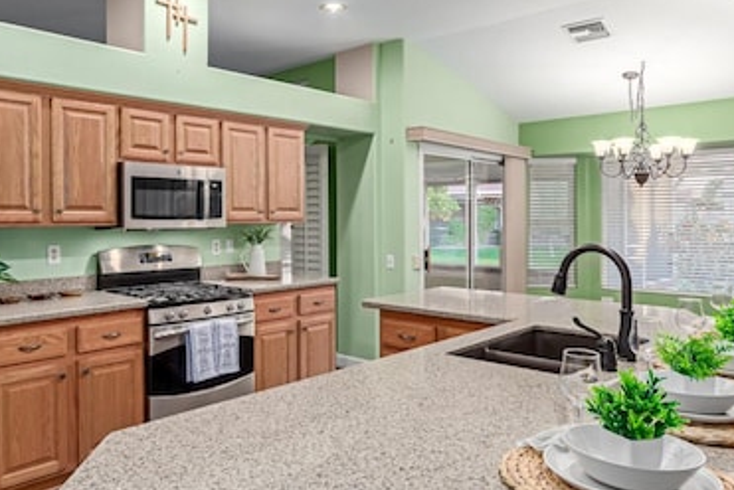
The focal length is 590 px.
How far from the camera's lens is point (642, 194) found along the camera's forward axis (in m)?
6.24

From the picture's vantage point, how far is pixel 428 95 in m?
5.30

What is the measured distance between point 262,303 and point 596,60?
3.45 metres

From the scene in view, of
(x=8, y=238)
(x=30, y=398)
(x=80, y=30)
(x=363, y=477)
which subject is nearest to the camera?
(x=363, y=477)

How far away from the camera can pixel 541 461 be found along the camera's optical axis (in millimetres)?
1200

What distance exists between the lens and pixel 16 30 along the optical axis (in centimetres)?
277

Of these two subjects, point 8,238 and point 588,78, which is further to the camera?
point 588,78

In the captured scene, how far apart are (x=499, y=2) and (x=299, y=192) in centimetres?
195

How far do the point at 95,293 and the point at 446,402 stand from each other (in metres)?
2.59

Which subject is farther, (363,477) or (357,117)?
(357,117)

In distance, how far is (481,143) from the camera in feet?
19.2

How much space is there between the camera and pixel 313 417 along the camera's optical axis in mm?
1437

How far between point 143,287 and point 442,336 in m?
1.96

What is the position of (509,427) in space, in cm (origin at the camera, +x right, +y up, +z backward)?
(31, -41, -143)

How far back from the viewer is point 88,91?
3113mm

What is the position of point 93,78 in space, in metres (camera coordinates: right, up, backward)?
(-1.53, 0.94, -3.10)

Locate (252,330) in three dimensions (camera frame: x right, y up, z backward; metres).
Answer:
(-0.75, -0.55, -3.75)

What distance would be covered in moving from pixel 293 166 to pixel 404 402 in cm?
321

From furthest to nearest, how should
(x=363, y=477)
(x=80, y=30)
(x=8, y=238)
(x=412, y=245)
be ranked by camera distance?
(x=412, y=245), (x=80, y=30), (x=8, y=238), (x=363, y=477)

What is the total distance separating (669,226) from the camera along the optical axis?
20.1 feet

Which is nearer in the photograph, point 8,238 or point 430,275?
point 8,238

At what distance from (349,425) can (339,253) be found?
13.0 feet

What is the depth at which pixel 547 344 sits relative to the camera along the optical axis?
105 inches
